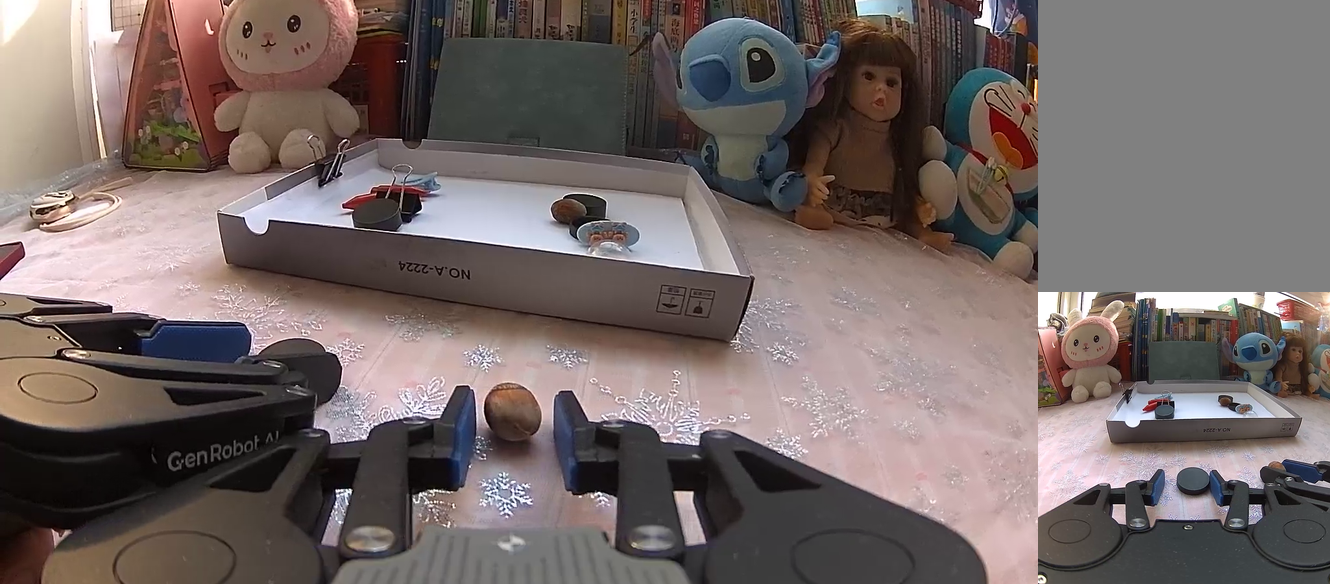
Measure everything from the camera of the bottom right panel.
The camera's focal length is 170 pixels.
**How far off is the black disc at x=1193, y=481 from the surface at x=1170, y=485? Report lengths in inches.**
Around 1.0in.

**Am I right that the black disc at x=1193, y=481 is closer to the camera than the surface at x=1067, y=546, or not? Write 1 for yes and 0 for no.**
0

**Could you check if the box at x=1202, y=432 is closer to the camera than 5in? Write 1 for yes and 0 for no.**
0

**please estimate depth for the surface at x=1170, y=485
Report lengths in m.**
Around 0.163m.

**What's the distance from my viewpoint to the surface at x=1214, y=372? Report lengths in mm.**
Around 484mm.

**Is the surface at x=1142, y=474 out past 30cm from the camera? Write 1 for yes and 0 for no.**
0

